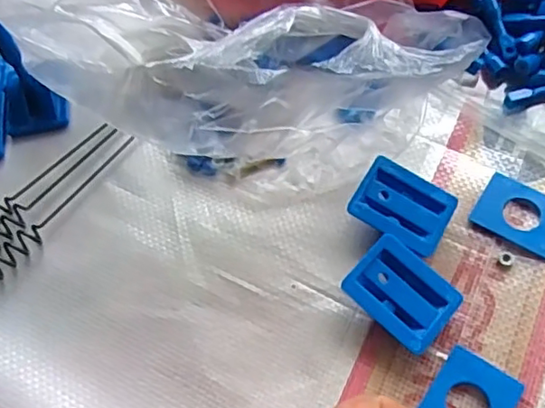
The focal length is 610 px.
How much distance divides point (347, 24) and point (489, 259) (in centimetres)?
12.9

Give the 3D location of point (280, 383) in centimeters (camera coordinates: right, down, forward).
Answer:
(0.4, 7.8, 26.8)

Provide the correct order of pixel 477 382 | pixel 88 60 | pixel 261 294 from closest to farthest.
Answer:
pixel 477 382 → pixel 261 294 → pixel 88 60

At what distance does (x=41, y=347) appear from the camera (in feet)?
0.913

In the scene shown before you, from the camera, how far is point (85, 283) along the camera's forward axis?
29.2cm

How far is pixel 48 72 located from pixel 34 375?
0.154 meters

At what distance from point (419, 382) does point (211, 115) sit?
0.145 m

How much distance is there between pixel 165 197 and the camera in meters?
0.314

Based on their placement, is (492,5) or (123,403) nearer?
(123,403)

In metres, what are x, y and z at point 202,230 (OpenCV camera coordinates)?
(-0.035, 0.013, 0.303)

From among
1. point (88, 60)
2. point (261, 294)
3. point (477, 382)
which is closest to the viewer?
point (477, 382)

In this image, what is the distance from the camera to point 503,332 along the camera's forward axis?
268 mm

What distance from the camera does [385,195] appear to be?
29.0cm

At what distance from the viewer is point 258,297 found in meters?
0.284

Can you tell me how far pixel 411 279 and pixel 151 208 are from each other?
0.134 metres

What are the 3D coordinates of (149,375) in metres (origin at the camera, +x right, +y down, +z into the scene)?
(-0.054, 0.075, 0.272)

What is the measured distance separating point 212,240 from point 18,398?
0.109m

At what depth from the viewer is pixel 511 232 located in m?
0.286

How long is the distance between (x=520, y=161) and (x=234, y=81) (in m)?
0.156

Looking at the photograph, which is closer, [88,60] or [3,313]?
[3,313]

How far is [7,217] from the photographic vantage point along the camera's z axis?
31.0 cm

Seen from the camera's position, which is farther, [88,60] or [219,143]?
[88,60]

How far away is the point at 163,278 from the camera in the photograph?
11.45 inches
